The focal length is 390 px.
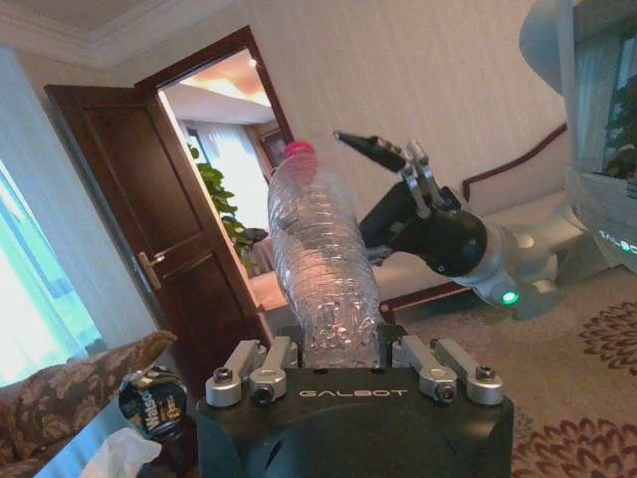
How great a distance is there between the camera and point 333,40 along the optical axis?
2.447 m

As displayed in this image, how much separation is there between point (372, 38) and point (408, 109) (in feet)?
1.581

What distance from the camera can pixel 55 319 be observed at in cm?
270.6

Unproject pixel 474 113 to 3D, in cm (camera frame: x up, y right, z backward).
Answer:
(81.0, 96.1, -244.2)

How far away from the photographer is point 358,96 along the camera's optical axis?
251.8cm

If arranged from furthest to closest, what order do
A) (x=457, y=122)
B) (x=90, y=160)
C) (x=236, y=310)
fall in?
(x=236, y=310)
(x=457, y=122)
(x=90, y=160)

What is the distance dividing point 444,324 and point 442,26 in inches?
69.49

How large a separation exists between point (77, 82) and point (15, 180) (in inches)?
27.81

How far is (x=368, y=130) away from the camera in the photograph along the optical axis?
255.5cm

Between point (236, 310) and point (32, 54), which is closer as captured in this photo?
point (32, 54)

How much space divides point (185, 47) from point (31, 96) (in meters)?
0.971

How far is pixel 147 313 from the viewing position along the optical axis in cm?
230.1

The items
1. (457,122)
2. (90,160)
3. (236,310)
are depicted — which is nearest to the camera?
(90,160)

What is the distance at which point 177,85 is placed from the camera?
110.02 inches

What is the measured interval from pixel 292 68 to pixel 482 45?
116.9cm

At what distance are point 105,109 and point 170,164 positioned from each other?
0.528 metres

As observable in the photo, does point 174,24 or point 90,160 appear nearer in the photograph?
point 90,160

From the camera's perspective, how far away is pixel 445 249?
1.224 feet

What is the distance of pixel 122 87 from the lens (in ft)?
8.012

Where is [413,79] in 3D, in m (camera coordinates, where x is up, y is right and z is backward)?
(1.021, 0.582, -2.443)

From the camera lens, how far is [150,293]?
7.604 ft

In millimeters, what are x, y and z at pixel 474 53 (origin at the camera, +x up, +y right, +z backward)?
(1141, 926, -2348)
